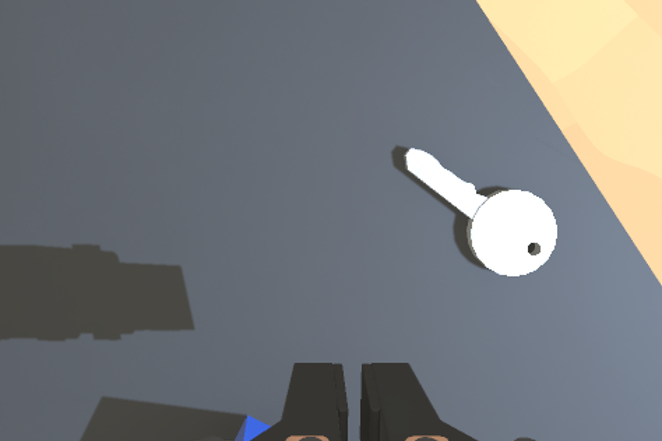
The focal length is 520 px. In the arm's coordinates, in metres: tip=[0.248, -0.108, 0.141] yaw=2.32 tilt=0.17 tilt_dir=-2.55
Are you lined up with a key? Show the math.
Key: pixel (493, 218)
Spot straight below the gripper: (333, 329)
Gap right in the picture ≈ 0.044 m
Gap up in the picture ≈ 0.033 m
Picture right, in the arm's axes = (cos(yaw), sin(yaw)) = (cos(2.32), sin(2.32)) = (-0.681, 0.732)
Picture up, in the arm's axes = (-sin(yaw), cos(yaw)) = (-0.732, -0.681)
Move = gap right * picture right + gap up * picture up = 0.044 * (-0.681, 0.732) + 0.033 * (-0.732, -0.681) = (-0.054, 0.010) m
Target = tip + move = (0.248, -0.108) + (-0.054, 0.010) = (0.194, -0.098) m
Distance to move = sqrt((-0.054)^2 + 0.010^2) = 0.055 m
Lined up (within 0.02 m)? 0.055 >= 0.02, so no
